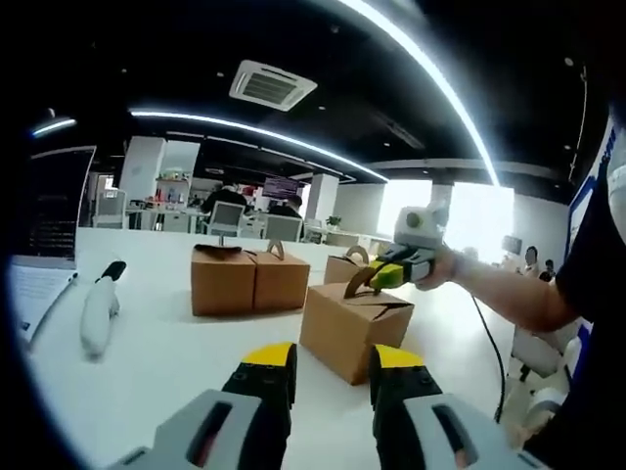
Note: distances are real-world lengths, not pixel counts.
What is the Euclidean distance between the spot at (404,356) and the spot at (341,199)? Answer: About 6.20 m
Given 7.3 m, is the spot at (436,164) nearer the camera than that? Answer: Yes
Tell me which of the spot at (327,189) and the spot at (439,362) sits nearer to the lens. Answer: The spot at (439,362)
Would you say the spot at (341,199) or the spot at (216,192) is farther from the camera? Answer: The spot at (341,199)
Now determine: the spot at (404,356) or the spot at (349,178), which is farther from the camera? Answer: The spot at (349,178)
